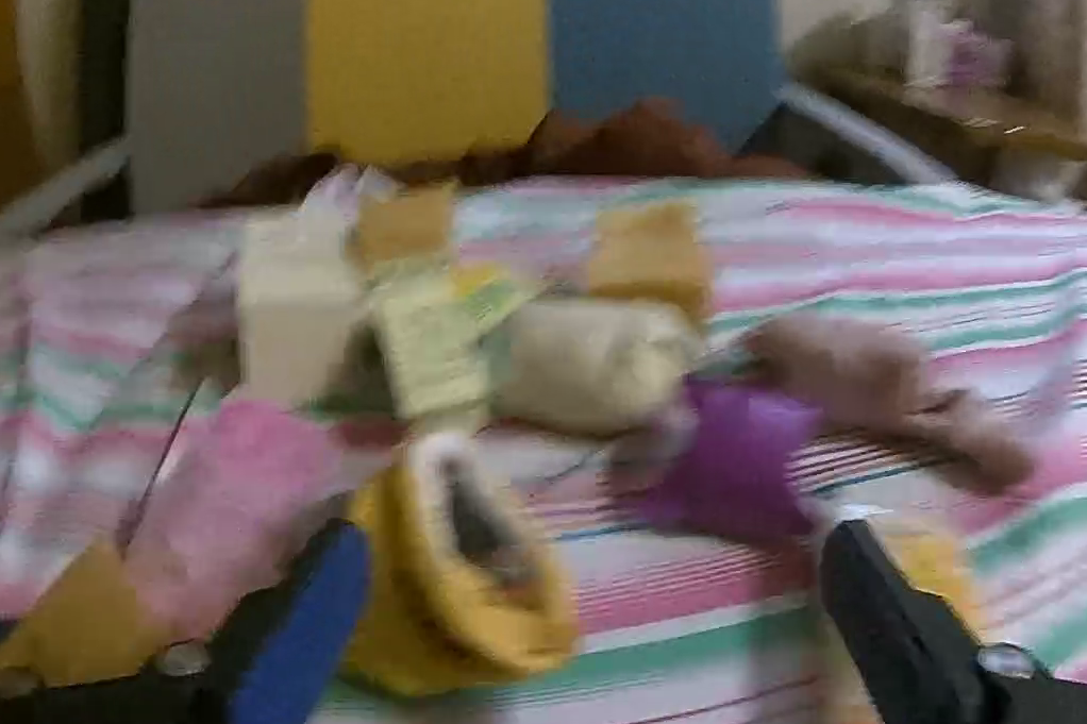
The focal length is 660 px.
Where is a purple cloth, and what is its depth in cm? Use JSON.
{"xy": [735, 461], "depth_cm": 20.8}
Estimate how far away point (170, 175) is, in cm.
92.1
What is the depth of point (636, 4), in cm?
90.1
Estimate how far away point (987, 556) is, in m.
0.19
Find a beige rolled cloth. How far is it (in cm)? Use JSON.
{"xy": [607, 366], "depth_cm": 23.8}
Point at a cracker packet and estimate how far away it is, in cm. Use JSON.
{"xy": [931, 567], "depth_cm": 16.7}
